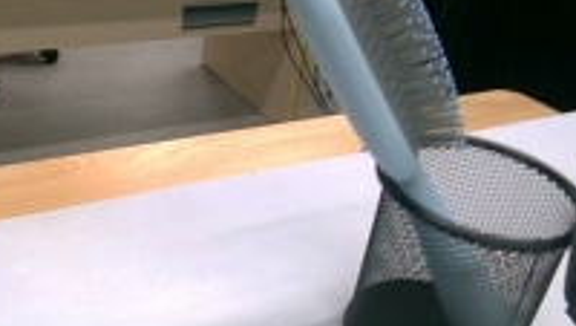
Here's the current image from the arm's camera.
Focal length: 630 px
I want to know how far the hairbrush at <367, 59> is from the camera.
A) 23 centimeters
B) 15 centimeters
A)
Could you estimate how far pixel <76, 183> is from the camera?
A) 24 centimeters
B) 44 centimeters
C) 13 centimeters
B)
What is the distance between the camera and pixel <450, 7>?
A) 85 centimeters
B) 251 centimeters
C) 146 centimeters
C)
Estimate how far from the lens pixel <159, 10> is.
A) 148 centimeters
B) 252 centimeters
A)
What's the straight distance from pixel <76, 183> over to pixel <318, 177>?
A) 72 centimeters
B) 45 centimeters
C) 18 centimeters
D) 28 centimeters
C)
